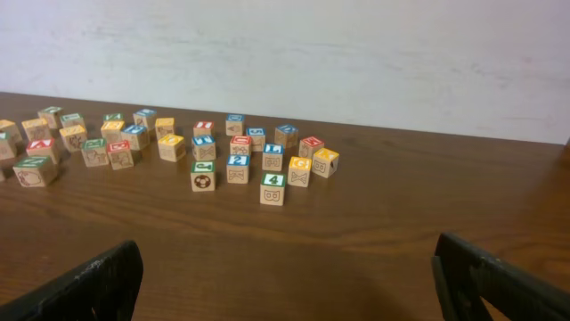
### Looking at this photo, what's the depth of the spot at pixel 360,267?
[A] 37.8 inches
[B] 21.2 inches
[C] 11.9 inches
C

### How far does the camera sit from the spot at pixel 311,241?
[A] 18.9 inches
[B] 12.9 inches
B

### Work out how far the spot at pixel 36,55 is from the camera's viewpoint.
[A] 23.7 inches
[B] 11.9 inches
A

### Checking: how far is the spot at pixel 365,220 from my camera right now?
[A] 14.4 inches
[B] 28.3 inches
A

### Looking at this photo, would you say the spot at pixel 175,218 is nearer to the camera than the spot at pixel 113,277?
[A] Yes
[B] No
B

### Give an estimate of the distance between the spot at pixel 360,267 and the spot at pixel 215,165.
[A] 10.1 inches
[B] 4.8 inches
A

